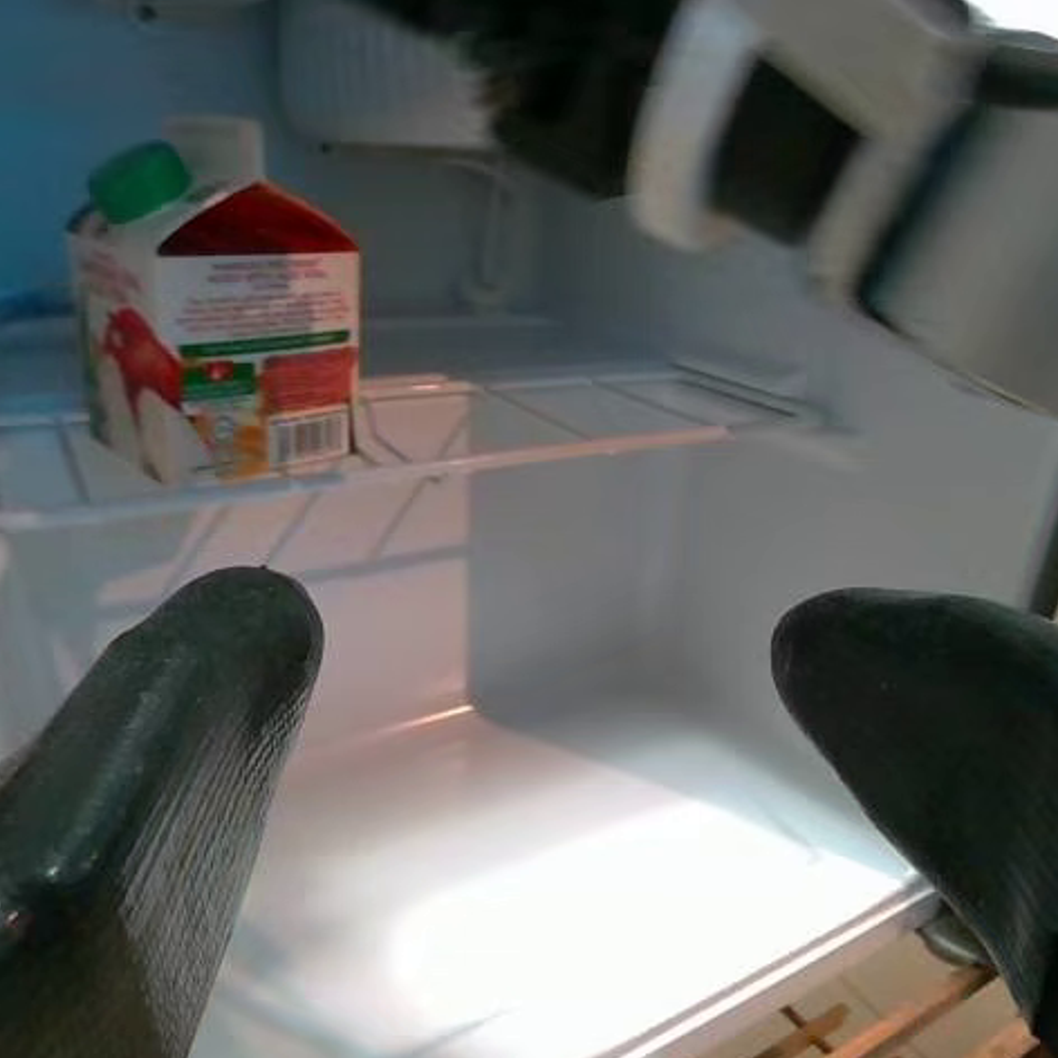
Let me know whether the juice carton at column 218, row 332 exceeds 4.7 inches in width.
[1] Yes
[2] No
2
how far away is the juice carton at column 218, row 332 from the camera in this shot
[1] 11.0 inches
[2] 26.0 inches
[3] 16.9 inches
1
